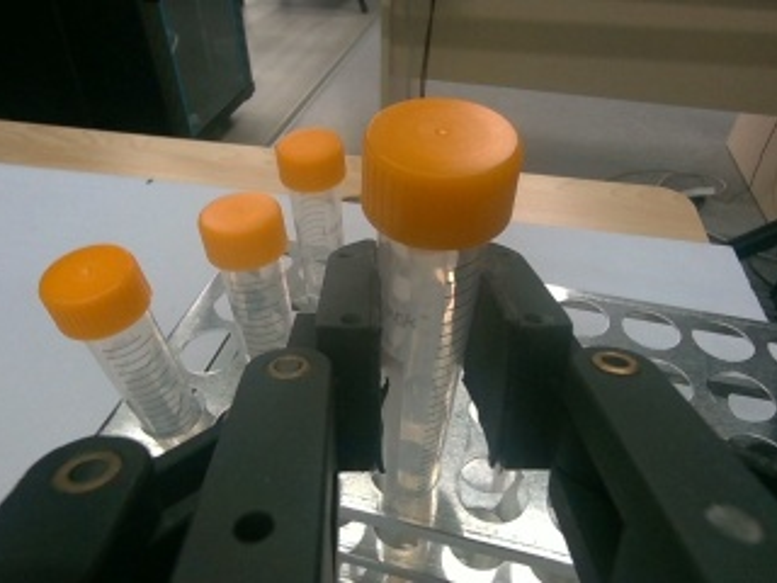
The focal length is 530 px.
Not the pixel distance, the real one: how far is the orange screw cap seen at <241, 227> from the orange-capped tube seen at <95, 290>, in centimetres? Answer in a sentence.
Measured point to point, the orange screw cap seen at <241, 227> and the orange-capped tube seen at <95, 290> are 3.5 centimetres apart.

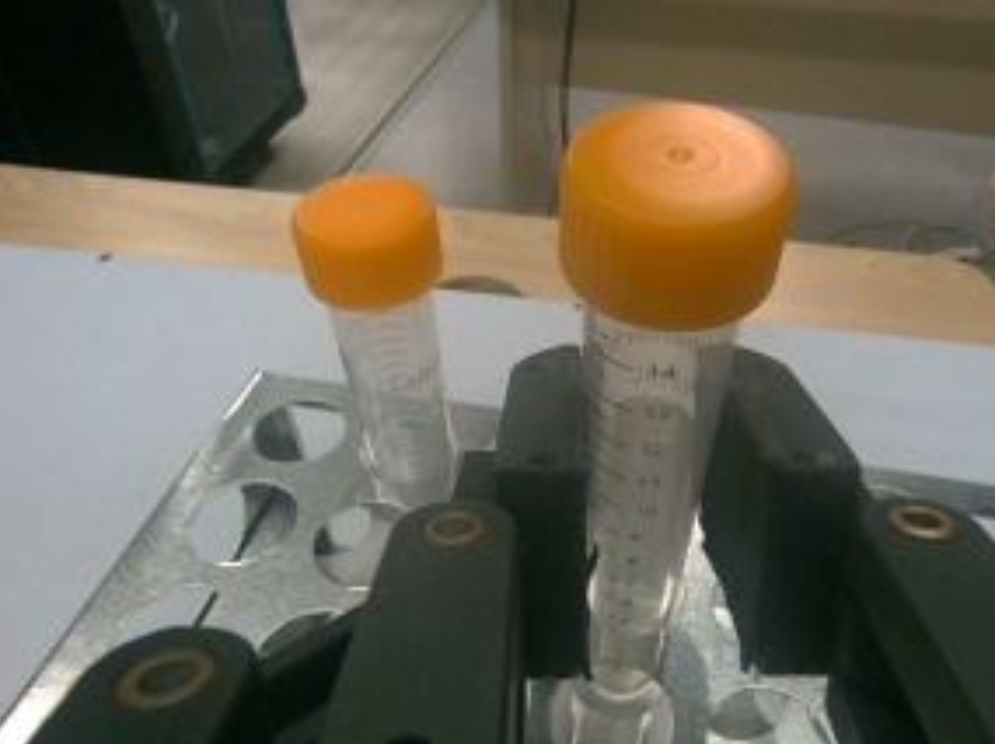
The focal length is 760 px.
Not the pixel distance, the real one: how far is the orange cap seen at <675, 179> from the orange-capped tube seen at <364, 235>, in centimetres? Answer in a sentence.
Measured point to point, the orange cap seen at <675, 179> and the orange-capped tube seen at <364, 235> are 6.1 centimetres apart.

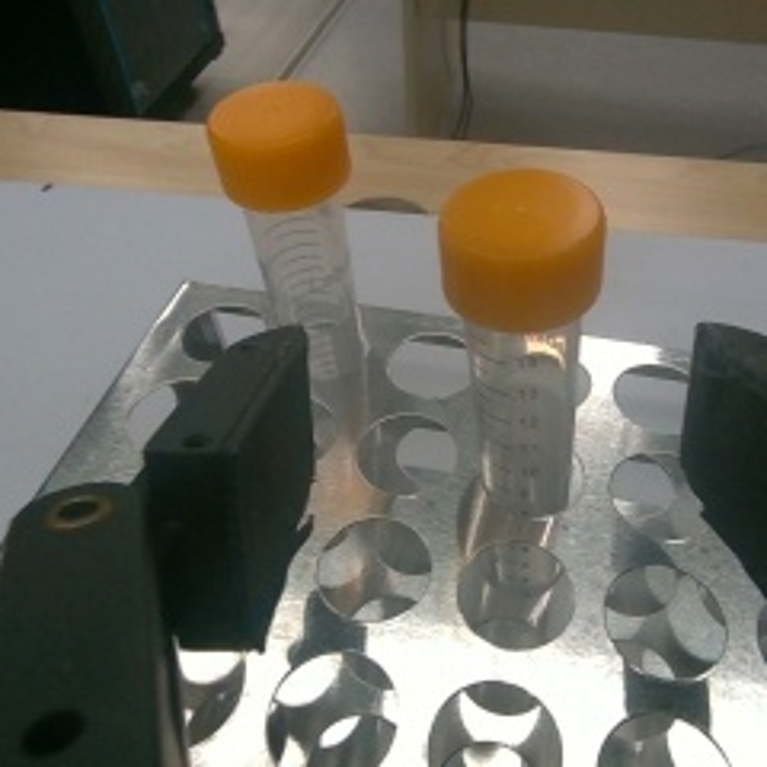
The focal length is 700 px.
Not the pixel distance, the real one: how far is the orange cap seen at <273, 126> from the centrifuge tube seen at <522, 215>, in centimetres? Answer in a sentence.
Measured point to point, the orange cap seen at <273, 126> and the centrifuge tube seen at <522, 215> are 4.3 centimetres apart.

